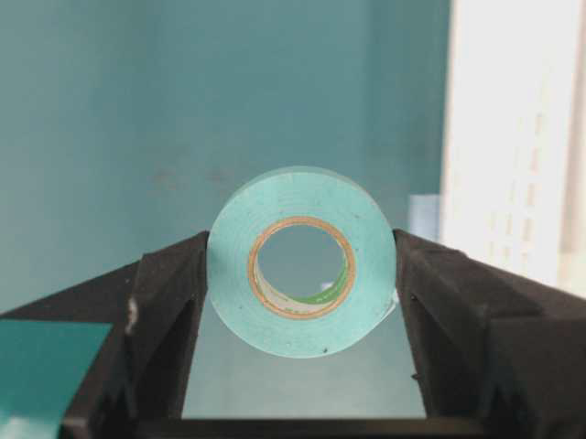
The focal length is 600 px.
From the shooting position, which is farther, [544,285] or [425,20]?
[425,20]

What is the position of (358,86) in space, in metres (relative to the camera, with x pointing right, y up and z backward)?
(0.040, 0.082, -0.342)

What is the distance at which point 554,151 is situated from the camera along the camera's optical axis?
0.810 ft

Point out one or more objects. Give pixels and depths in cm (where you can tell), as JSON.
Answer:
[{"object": "basket wall", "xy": [513, 137]}, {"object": "mint-green tape", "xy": [303, 329], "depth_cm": 16.5}]

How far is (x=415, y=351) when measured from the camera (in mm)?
135

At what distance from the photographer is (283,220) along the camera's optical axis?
159 millimetres

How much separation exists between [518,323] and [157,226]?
26.5 centimetres

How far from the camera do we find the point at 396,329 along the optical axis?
14.65 inches

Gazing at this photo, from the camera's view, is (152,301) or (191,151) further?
(191,151)

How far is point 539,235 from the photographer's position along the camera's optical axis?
0.251 meters

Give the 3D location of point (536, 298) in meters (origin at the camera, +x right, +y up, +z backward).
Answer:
(0.041, -0.012, -0.100)

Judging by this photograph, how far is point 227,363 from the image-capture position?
0.353 meters

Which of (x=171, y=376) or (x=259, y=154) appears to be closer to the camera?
(x=171, y=376)

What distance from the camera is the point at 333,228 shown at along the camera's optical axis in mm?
159

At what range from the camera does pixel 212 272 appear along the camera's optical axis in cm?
16.0

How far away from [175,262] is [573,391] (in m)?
0.078

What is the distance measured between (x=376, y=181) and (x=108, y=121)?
155mm

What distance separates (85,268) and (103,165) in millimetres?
58
